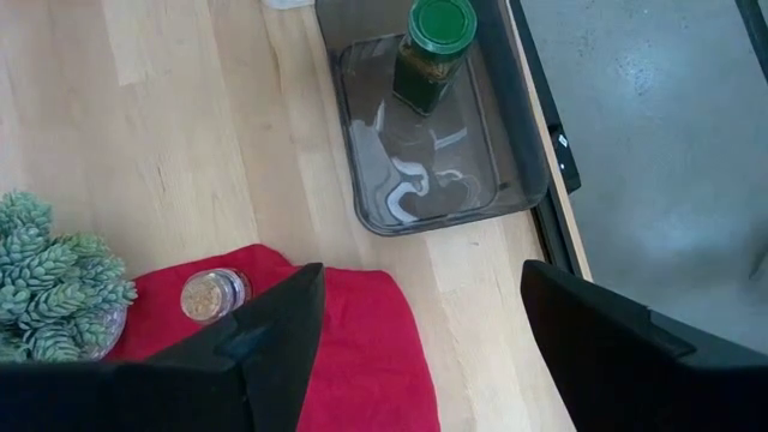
To line the gripper up with the red cloth near (372, 390) along the image's horizontal axis, should it move left or right?
=> left
In the photo, is the red cloth near (372, 390) further right or further left than the spiky green plant?
=> right
Which direction, right or left, would a robot push the green-lidded jar to get it to the spiky green plant?
=> left
Within the camera frame, is the red cloth near (372, 390) situated up or down from the green-lidded jar?
=> down
The green-lidded jar remains still. In the picture, must the spiky green plant travel down or up to get to it?
=> up
